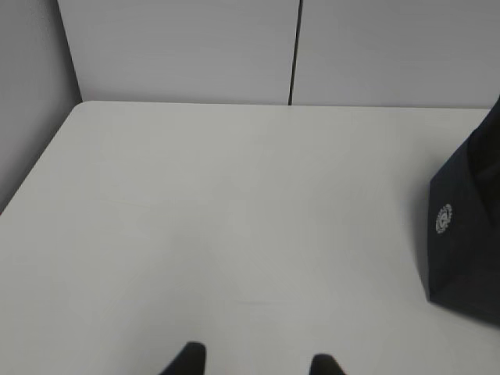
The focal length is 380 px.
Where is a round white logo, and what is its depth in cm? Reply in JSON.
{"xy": [443, 220], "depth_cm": 42.6}
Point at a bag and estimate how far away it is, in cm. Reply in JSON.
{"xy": [464, 198], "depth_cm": 39.3}
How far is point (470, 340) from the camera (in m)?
0.379
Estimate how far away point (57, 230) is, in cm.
47.8
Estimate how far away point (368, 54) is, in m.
0.689
